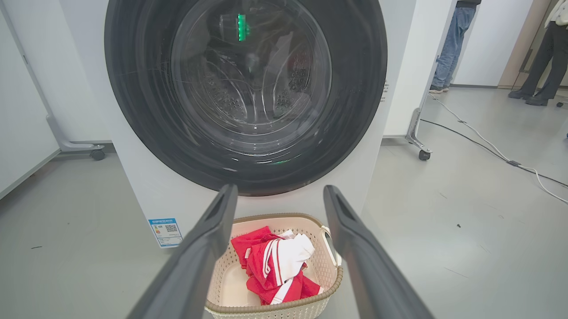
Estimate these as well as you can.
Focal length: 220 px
[INFO] distance to the clothes at column 274, row 266 minus distance to the door at column 133, row 110: 10 cm
[INFO] distance to pixel column 68, row 115 minus distance to pixel column 127, row 168: 54 cm
[INFO] distance to pixel column 49, row 158 minus distance to pixel column 242, row 132: 50 cm
[INFO] pixel column 136, row 182 distance from lens: 49 cm
[INFO] camera range to pixel column 428, row 174: 105 cm
[INFO] the door at column 133, row 110 distance from the clothes at column 274, row 266: 41 cm
[INFO] pixel column 175, row 11 z distance from camera: 33 cm
[INFO] dist pixel column 127, row 168 to pixel column 242, row 132: 27 cm
